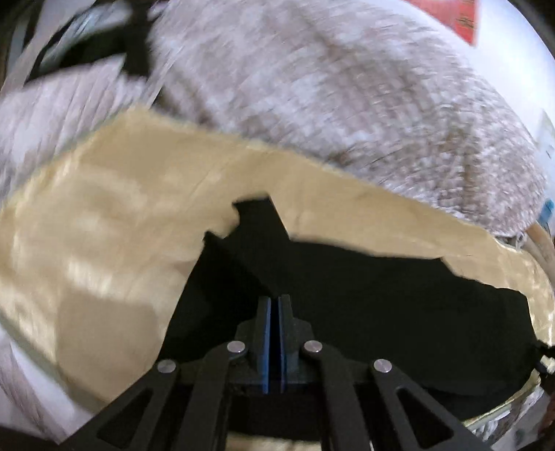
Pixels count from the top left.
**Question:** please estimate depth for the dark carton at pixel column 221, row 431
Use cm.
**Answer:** no dark carton in view

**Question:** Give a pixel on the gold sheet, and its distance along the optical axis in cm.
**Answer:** column 111, row 211, 20.6 cm

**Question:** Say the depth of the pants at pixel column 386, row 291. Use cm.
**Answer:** about 20.5 cm

